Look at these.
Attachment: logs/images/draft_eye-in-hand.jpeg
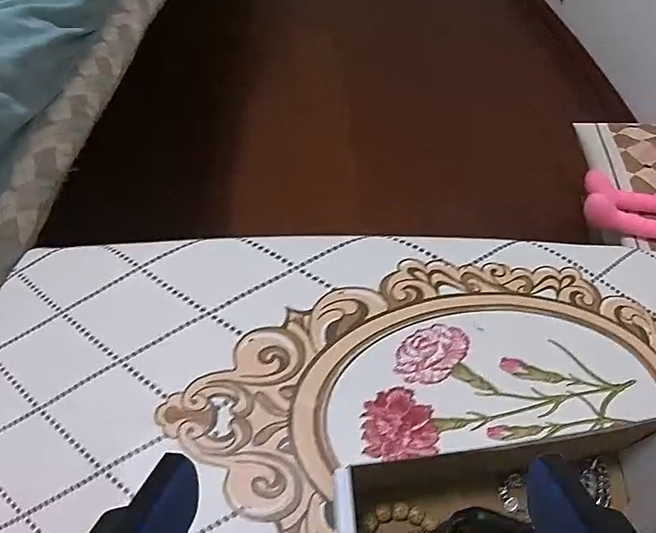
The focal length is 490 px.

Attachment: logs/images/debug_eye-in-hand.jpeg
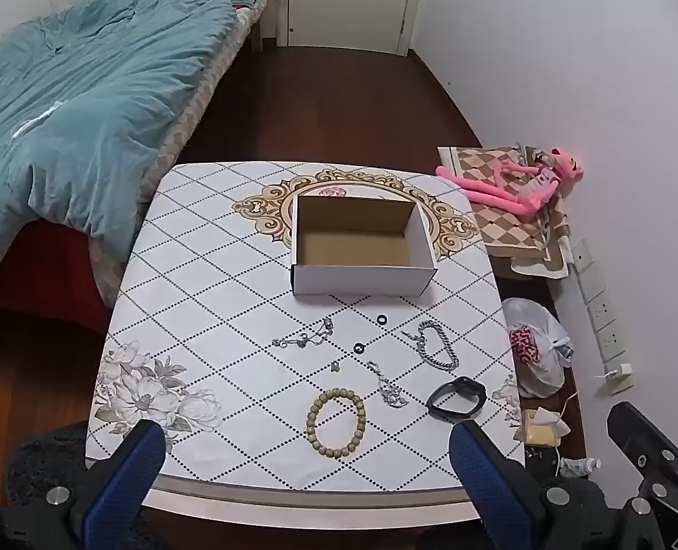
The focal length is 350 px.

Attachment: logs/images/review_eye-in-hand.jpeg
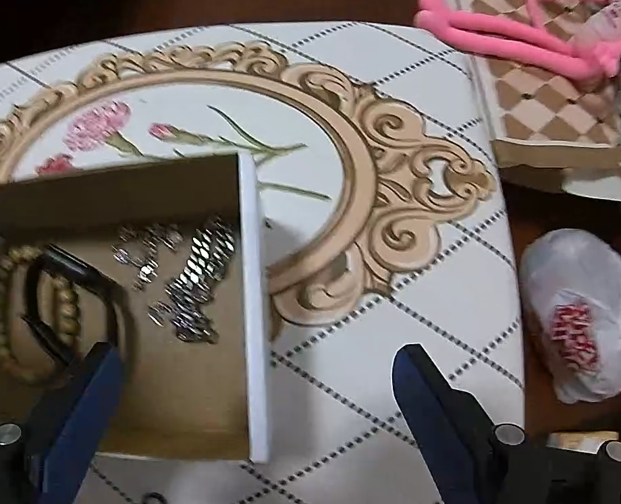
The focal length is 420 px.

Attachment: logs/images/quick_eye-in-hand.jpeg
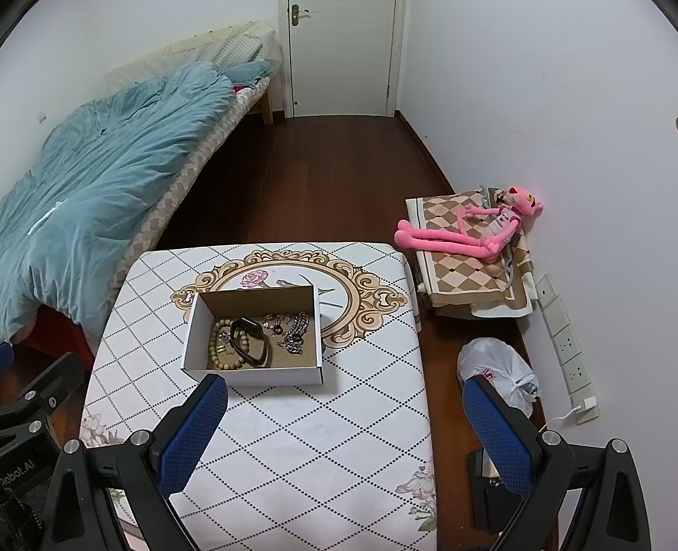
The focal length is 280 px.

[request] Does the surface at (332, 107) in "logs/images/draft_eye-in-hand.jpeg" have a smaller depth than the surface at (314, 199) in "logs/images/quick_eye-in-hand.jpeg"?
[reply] Yep.
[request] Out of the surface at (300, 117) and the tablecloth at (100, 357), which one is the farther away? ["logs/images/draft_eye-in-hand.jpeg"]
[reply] The surface at (300, 117).
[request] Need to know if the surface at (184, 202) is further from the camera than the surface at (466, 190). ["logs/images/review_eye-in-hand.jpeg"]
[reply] Nope.
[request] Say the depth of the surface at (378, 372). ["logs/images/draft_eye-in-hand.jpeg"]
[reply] Around 10.8 inches.
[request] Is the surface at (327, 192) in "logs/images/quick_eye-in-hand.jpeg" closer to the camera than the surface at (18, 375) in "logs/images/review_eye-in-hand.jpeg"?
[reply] Nope.
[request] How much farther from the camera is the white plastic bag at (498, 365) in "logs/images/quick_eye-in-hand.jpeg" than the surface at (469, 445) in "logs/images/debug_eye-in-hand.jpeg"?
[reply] 22.8 inches.
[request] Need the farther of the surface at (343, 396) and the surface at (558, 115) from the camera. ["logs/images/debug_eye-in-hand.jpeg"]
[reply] The surface at (558, 115).
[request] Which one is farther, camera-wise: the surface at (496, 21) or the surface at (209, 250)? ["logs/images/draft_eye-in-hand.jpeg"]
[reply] The surface at (496, 21).
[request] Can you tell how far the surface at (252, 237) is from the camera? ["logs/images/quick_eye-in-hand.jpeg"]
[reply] Around 47.4 inches.
